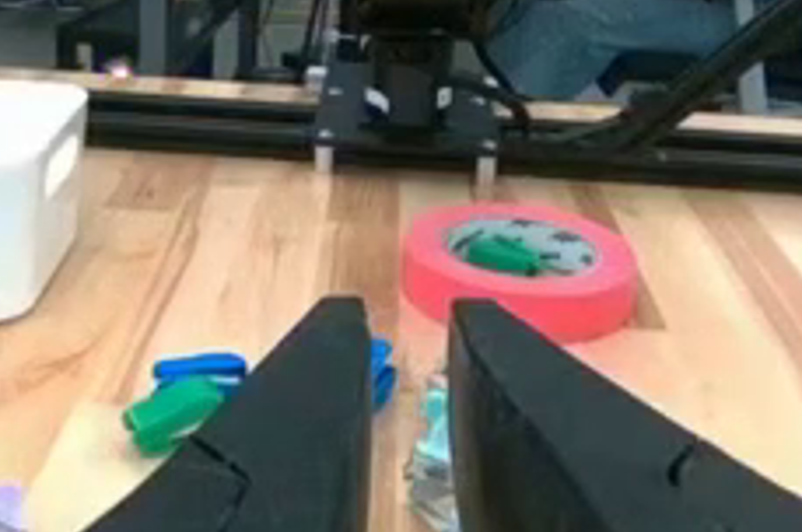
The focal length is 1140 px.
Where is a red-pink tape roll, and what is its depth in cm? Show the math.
Pixel: (576, 306)
Endpoints: (403, 246), (636, 291)
Apparent size = √((636 - 403)² + (291 - 246)²) = 237 px
Real size ≈ 11.6 cm
Distance = focal length × real size / apparent size = 1140 × 11.6 / 237 = 55.8 cm
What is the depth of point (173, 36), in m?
2.133
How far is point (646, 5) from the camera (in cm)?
229.6
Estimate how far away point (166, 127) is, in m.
0.783
